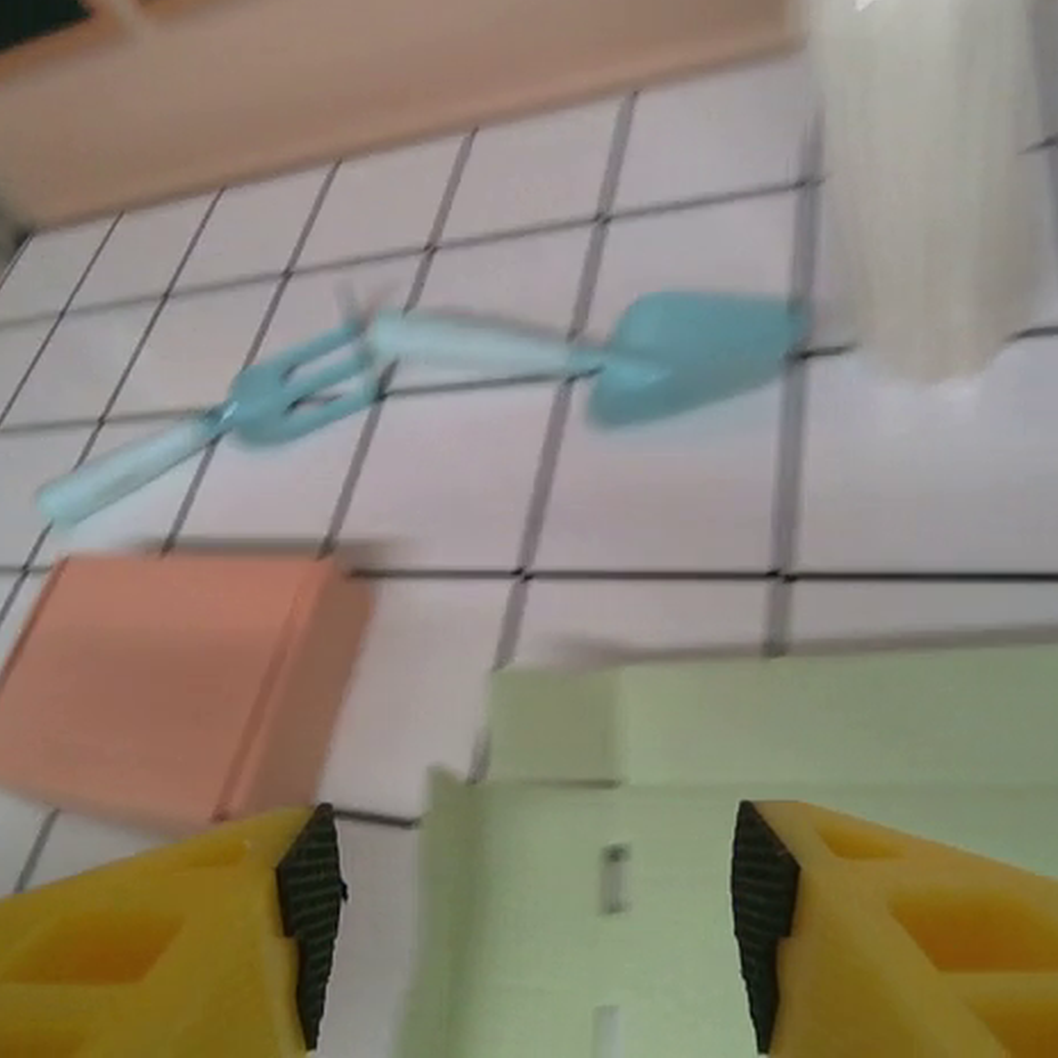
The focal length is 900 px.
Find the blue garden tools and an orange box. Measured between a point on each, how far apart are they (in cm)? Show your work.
Blue garden tools: at (468, 345), depth ≈ 40.7 cm
Orange box: at (176, 682), depth ≈ 34.1 cm
Gap in the image plane ≈ 17.7 cm
Depth gap = 40.7 - 34.1 = 6.6 cm
Total distance = √(gap in the image plane² + depth gap²) = √(17.7² + 6.6²) = 18.9 cm
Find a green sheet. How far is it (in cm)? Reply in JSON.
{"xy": [881, 762], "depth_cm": 26.9}
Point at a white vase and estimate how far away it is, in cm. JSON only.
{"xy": [915, 169], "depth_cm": 25.3}
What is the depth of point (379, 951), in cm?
30.0
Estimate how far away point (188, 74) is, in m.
0.594
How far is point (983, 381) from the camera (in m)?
0.321
